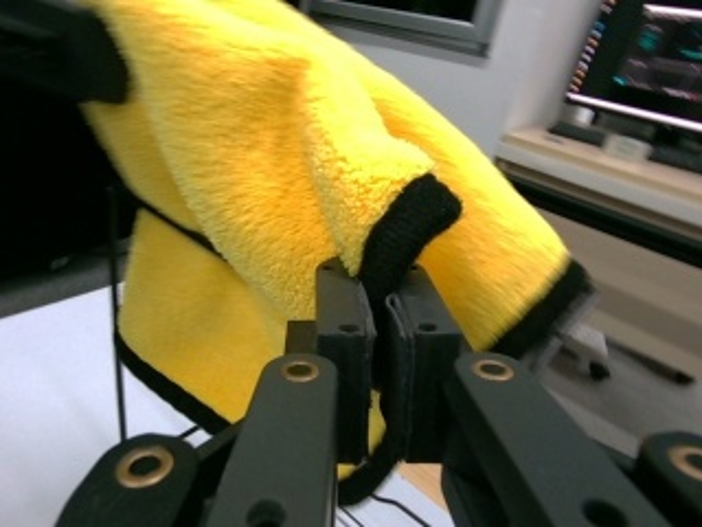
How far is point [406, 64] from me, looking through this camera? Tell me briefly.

The estimated depth of point [406, 64] from the camera is 139.7 centimetres.

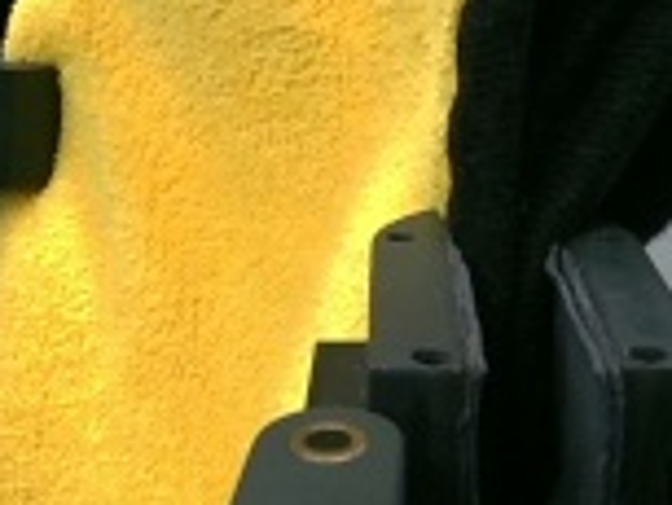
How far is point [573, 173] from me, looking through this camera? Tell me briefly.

The estimated depth of point [573, 173] from the camera is 9.5 centimetres.

